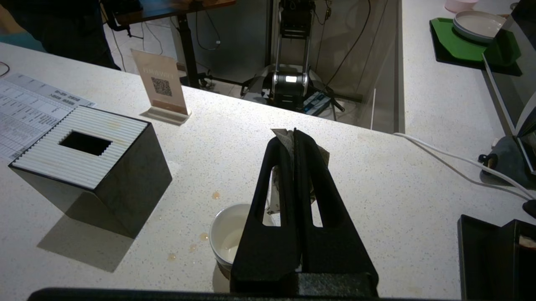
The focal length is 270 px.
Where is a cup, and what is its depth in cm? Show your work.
Location: (228, 224)
Endpoints: (216, 260), (234, 204)
Apparent size = sqrt((234 - 216)**2 + (260 - 204)**2) = 59 px
True size ~ 7.9 cm
Distance = focal length * true size / apparent size = 270 * 7.9 / 59 = 36.2 cm
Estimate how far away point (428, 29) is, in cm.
97.6
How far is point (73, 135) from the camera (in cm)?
40.5
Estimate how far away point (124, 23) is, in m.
1.120
